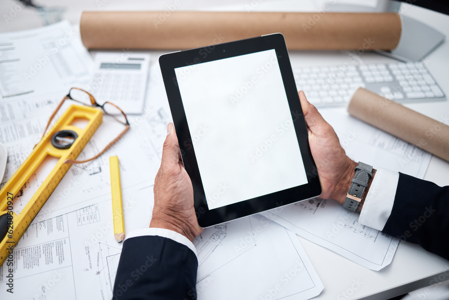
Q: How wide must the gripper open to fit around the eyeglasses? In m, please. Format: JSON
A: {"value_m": 0.124}
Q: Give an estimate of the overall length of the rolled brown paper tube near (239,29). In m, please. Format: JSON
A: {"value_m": 0.602}
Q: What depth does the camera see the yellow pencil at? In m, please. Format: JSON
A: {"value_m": 0.492}
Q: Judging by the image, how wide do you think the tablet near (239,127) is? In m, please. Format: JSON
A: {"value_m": 0.173}
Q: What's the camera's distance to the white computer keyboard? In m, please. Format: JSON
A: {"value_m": 0.641}
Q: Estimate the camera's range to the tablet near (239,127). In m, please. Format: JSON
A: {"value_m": 0.479}
